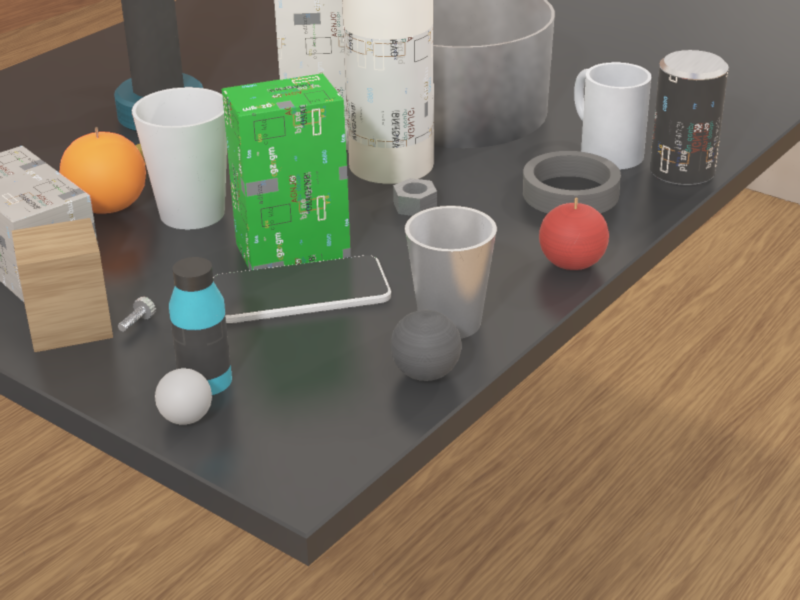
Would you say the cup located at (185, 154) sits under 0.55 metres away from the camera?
No
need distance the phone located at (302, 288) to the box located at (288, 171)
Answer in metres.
Approx. 0.10 metres
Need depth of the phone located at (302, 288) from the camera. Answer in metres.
Approx. 1.18 metres
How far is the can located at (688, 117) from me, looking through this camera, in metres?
Approx. 1.30 metres
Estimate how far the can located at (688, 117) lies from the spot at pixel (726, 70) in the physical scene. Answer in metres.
Approx. 0.06 metres
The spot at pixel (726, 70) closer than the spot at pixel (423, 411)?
No
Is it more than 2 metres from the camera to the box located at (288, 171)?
No
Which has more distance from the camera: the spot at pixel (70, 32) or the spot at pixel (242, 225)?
The spot at pixel (70, 32)
